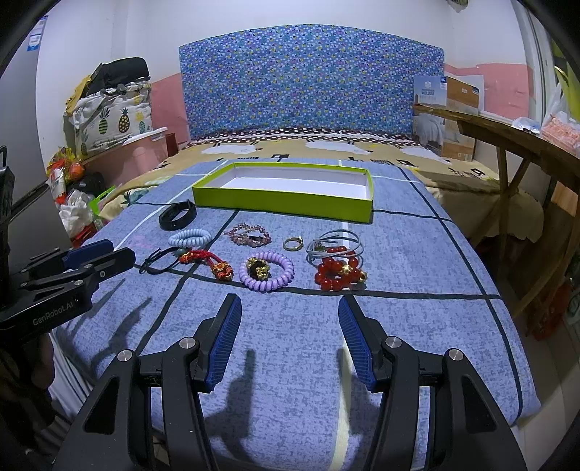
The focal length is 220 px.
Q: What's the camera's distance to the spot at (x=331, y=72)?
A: 1153 millimetres
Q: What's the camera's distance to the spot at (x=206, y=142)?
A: 1263 millimetres
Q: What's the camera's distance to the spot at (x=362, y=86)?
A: 1184 millimetres
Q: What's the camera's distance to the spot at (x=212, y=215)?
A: 317 millimetres
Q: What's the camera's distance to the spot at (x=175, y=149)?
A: 1360 millimetres
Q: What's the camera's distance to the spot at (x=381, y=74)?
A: 1104 millimetres
